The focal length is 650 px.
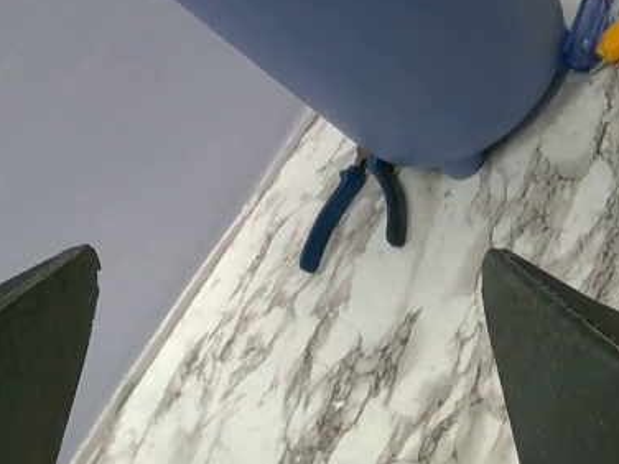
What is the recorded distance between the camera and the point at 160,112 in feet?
2.393

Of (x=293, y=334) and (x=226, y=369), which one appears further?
(x=226, y=369)

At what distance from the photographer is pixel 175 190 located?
755 mm

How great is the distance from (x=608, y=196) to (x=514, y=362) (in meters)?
0.322

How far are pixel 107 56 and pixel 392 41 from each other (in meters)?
0.394

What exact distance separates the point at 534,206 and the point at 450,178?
95mm

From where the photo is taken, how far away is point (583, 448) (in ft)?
0.316

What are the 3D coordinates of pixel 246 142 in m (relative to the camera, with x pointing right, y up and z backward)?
(-0.077, 0.111, -0.788)

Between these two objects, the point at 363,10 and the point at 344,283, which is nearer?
the point at 363,10

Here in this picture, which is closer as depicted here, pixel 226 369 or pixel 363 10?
pixel 363 10

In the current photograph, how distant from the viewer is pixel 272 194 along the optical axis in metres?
0.744

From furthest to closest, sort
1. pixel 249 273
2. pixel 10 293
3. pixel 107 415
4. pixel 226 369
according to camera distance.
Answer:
pixel 107 415, pixel 249 273, pixel 226 369, pixel 10 293

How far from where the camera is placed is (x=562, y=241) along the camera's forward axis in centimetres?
41.6

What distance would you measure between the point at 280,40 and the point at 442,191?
0.192m

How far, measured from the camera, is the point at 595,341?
92 mm

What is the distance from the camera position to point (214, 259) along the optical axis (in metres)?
0.764

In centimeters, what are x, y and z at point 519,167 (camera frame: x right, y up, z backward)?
(15.8, 4.9, -48.1)

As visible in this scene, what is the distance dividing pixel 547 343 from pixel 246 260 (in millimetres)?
605

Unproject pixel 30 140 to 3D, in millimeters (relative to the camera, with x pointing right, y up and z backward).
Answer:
(-291, 96, -669)

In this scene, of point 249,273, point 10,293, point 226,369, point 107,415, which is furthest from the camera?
point 107,415

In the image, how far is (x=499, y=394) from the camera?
39.1 centimetres

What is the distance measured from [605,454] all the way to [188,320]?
66.2 cm

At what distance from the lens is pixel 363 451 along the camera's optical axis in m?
0.443
